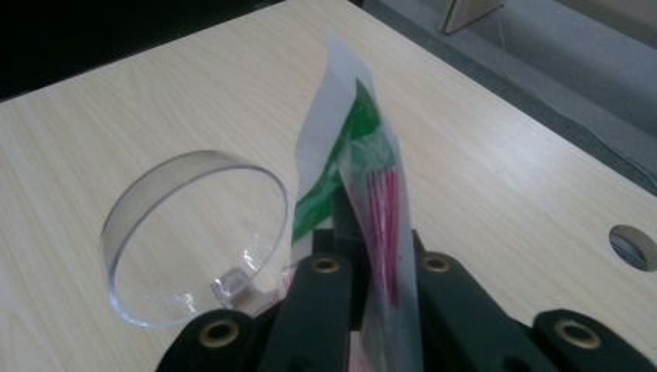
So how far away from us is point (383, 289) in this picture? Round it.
7cm
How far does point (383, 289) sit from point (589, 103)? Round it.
167cm
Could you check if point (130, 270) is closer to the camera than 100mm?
no
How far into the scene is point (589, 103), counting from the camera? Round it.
133cm
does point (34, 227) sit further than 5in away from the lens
yes
